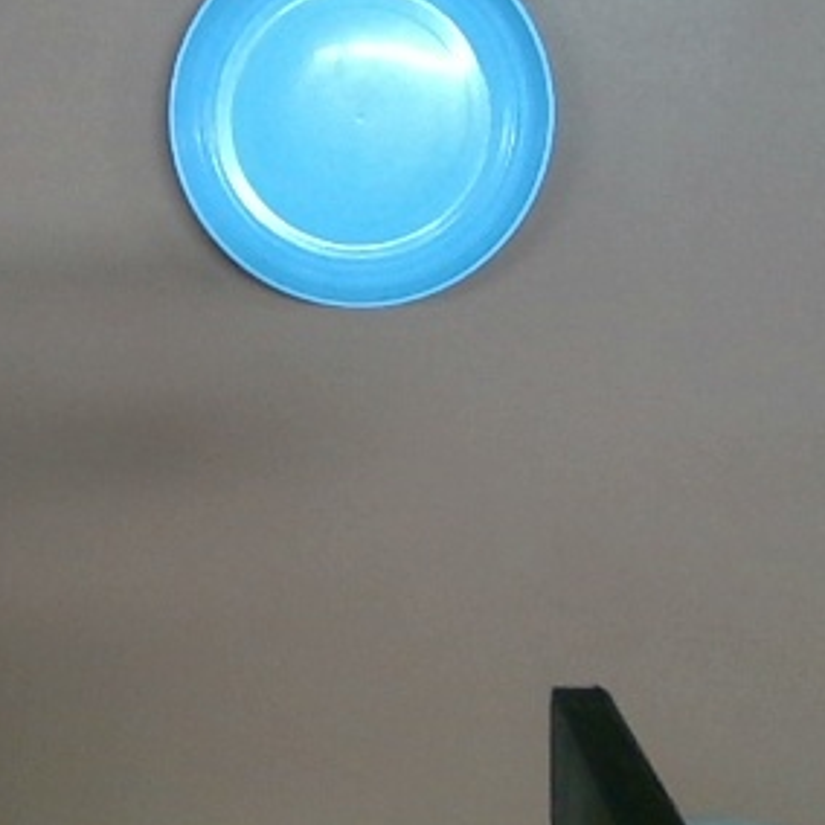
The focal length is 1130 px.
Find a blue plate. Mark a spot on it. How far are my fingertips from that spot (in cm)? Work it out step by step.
Where the fingertips would meet: pixel (222, 707), depth ≈ 16.4 cm
Blue plate: pixel (364, 91), depth ≈ 58.9 cm
Ahead = object depth − fingertip depth = 58.9 − 16.4 = 42.5 cm
Right of the fingertips ≈ 4.6 cm
Down from the fingertips ≈ -16.8 cm
Straight-line distance = √(ahead² + right² + down²) = √(42.5² + 4.6² + (-16.8)²) = 45.9 cm
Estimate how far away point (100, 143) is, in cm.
60.3
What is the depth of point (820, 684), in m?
0.649
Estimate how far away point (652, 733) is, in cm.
65.7
